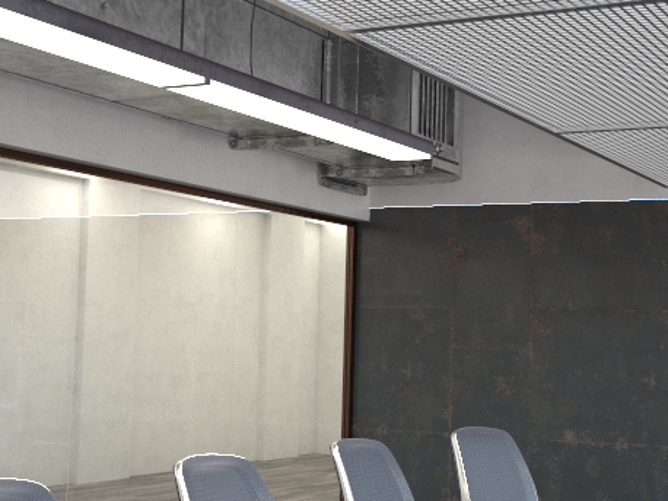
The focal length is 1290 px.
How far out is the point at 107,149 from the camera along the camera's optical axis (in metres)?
7.00

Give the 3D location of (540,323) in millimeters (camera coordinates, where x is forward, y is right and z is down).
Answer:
(8996, 1440, 509)

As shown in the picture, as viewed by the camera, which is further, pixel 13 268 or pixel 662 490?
pixel 662 490

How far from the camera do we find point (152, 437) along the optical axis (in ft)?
24.7

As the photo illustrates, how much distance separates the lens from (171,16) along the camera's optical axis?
19.4 ft

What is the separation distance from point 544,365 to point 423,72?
554 centimetres

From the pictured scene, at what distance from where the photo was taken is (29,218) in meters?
6.65

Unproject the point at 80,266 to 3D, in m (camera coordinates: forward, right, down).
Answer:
(6.99, -1.36, 0.09)

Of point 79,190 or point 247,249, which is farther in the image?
point 247,249

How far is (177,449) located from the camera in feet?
25.4

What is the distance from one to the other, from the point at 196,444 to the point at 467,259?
8.30 ft

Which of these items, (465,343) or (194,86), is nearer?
(194,86)

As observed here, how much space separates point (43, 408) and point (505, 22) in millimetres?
4248

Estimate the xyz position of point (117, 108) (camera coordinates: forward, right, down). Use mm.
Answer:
(7084, -1181, -772)

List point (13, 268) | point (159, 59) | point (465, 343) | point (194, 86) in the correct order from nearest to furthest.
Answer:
point (159, 59) < point (194, 86) < point (13, 268) < point (465, 343)

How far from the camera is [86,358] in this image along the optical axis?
703 centimetres

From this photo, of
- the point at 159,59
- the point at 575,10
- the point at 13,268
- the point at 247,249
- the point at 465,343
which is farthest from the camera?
the point at 465,343

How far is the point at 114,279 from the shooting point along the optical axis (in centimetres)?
724

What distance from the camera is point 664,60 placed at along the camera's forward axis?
11.7 ft

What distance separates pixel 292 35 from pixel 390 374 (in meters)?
3.41

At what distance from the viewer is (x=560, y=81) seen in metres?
3.87

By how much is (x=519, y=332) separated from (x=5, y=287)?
3933 mm

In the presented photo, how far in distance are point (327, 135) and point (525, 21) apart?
8.90 ft
